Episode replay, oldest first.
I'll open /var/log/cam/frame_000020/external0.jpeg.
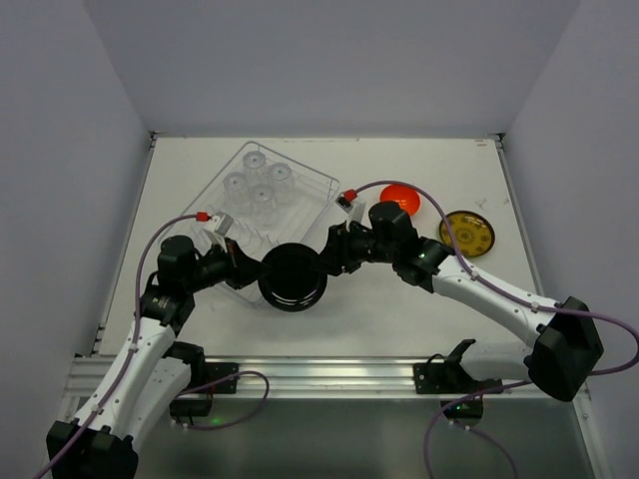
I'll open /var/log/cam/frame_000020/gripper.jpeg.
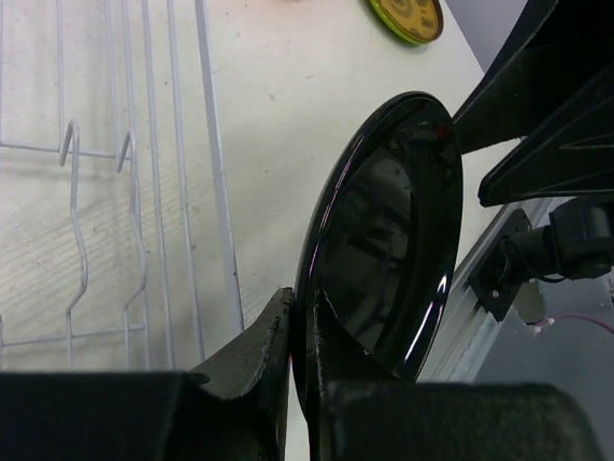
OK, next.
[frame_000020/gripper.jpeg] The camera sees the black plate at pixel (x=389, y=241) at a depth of 211mm.
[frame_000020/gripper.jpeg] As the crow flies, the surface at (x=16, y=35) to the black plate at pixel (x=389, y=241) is 276mm.
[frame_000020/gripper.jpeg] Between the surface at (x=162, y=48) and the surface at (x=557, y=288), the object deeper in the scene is the surface at (x=557, y=288).
